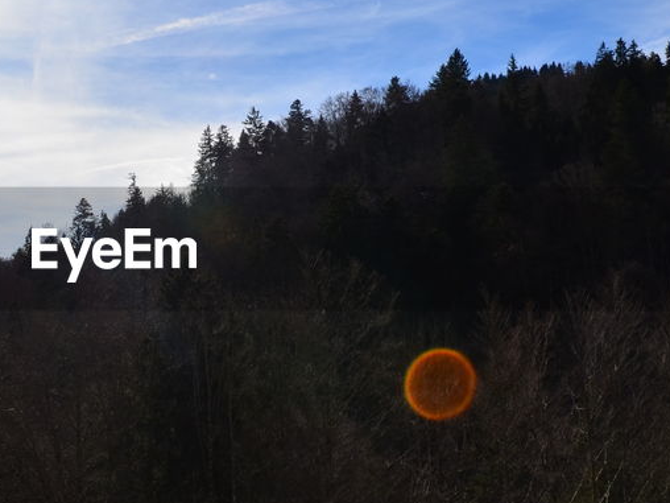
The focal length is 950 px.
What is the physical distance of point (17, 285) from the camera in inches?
2844

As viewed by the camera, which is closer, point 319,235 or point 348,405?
point 348,405

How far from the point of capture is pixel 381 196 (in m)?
67.7

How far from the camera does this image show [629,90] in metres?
72.7

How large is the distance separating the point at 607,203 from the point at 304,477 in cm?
4362

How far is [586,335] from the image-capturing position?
27442 mm

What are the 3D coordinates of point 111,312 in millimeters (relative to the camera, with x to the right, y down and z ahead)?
(-10348, 2807, 42957)

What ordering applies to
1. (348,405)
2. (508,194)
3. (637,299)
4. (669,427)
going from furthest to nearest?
(508,194) > (637,299) > (348,405) > (669,427)

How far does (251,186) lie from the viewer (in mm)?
77111

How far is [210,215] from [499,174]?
71.8 ft

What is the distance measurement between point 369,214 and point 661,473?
3623cm

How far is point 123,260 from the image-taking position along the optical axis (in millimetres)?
51910

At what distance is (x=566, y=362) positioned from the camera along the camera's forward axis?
53399 mm

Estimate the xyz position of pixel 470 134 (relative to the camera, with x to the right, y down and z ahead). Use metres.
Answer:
(9.58, -8.45, 69.48)

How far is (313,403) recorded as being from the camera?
1299 inches

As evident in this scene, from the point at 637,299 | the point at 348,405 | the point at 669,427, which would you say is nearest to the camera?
the point at 669,427

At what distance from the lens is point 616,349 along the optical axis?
89.6ft

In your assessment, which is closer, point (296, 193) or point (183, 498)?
point (183, 498)

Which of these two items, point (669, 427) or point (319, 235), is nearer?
point (669, 427)

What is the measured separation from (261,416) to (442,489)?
7764mm

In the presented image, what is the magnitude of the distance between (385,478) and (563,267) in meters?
37.8

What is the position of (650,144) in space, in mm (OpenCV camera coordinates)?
(23236, -7933, 72955)

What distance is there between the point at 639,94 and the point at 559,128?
6490 mm
